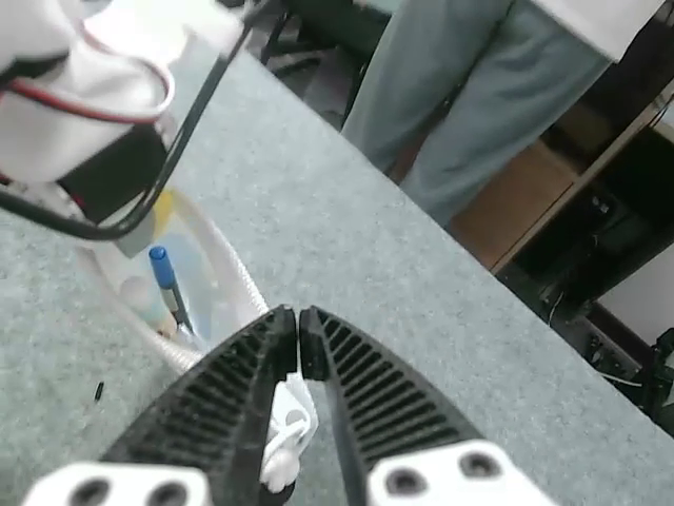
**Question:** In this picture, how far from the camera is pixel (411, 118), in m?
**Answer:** 0.850

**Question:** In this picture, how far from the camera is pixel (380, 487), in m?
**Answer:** 0.075

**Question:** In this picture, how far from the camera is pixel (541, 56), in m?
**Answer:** 0.683

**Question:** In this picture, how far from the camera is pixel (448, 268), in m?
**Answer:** 0.539

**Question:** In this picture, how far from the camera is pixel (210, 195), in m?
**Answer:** 0.472

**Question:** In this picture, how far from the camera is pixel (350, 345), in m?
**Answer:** 0.119

